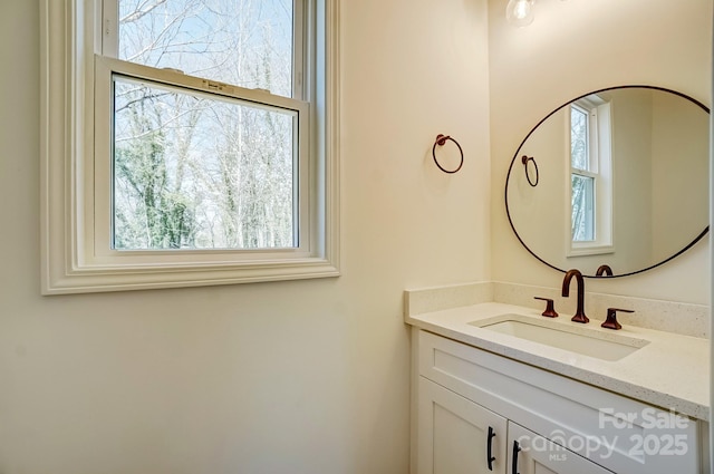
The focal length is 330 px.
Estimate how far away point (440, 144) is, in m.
1.48
